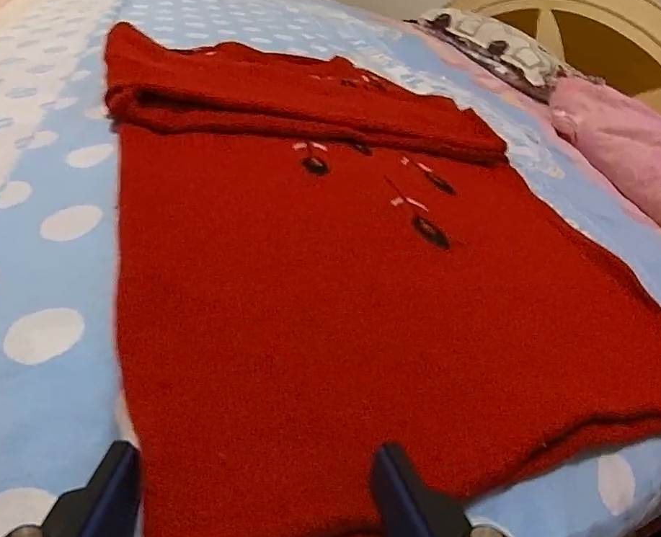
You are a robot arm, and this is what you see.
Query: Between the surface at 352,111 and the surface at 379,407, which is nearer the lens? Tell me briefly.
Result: It's the surface at 379,407.
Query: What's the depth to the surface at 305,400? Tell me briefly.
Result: It's about 13.3 centimetres away.
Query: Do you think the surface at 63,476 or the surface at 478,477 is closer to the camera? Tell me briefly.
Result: Pretty sure it's the surface at 63,476.
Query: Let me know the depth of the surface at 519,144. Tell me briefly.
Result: Looks like 60.0 centimetres.
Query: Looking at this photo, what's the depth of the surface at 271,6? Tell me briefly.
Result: Looks like 84.3 centimetres.
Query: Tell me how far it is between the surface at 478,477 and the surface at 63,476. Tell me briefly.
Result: The distance is about 12.8 centimetres.
